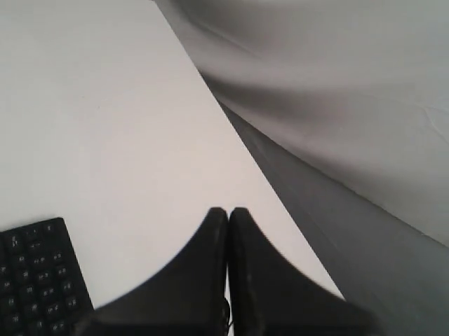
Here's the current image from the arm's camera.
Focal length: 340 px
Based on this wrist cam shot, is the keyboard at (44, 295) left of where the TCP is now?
yes
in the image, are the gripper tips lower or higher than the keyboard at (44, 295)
higher
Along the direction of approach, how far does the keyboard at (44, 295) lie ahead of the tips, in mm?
approximately 207 mm
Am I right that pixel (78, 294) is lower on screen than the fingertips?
yes
